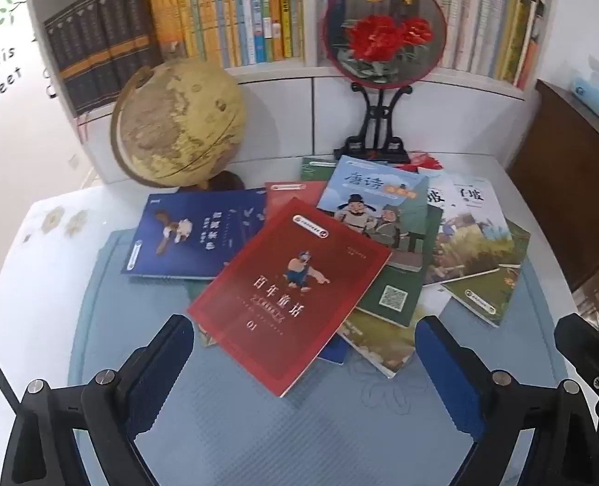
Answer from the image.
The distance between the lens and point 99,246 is 44.4 centimeters.
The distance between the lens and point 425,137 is 52.8 centimeters.
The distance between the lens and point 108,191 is 53.7 centimeters.
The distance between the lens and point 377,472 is 23.1 centimeters.
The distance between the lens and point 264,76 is 41.9 centimeters.
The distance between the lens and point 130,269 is 38.2 centimeters.
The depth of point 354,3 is 29.5 centimeters.
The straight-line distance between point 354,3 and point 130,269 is 52.2 centimeters.
